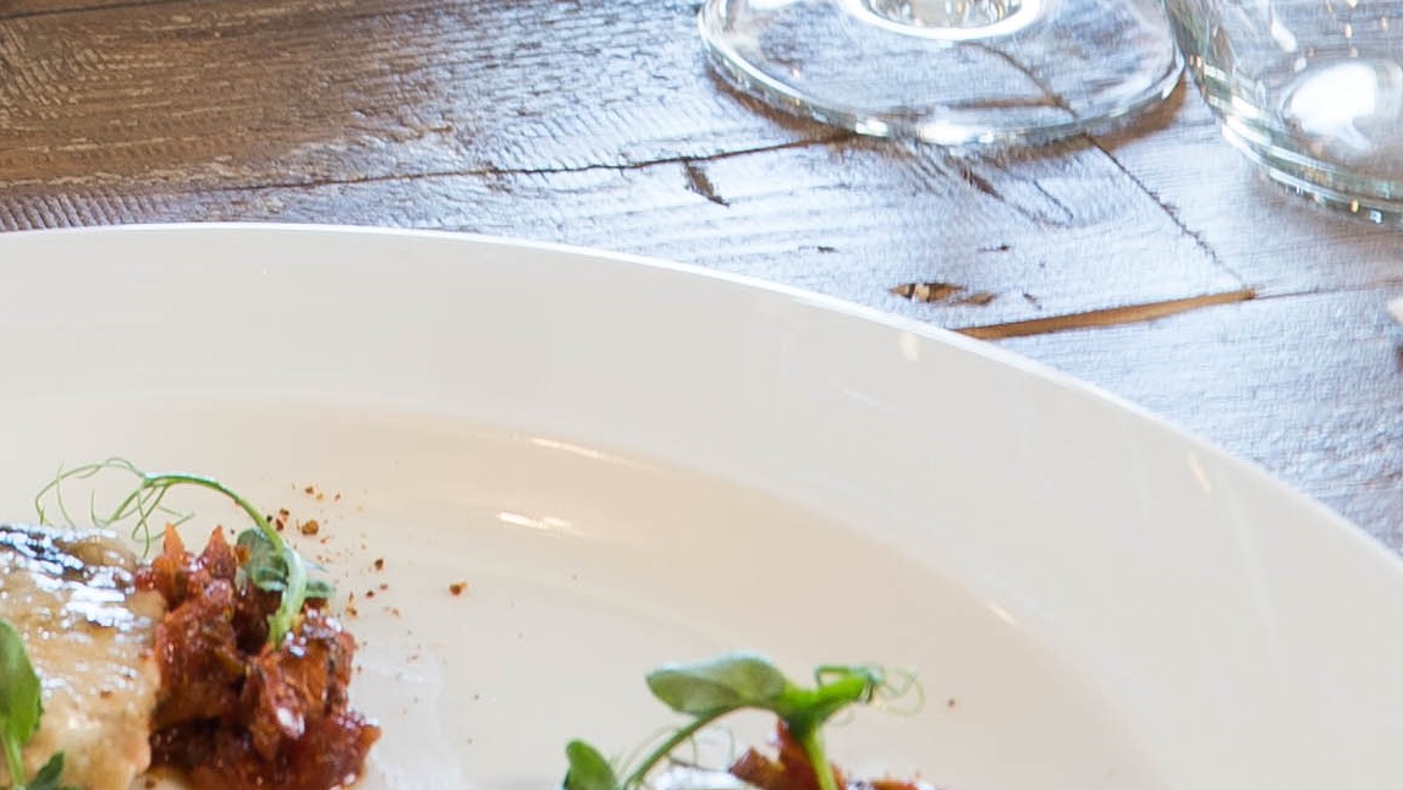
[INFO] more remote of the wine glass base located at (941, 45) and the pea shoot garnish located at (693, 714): The wine glass base
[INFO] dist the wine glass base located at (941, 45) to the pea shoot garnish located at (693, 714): 20.0 cm
